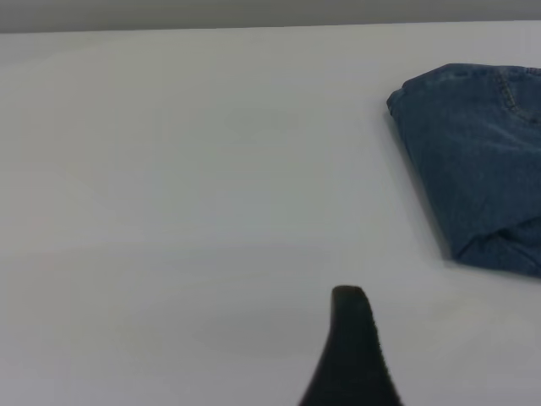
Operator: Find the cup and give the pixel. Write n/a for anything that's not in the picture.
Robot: n/a
Operator: What's the additional depth of point <306, 106> compared with point <396, 214>? Report lengths in millimeters. Number only.
Robot: 88
Operator: depth of the pants at <482, 161>
Report lengths in millimeters. Number only. Write n/a for anything that's not in the picture.
Robot: 530
Operator: In this photo, does point <281, 154> lie less than 200 mm from the point the shot was taken from?
Robot: no
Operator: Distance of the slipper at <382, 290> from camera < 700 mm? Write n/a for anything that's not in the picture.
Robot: n/a
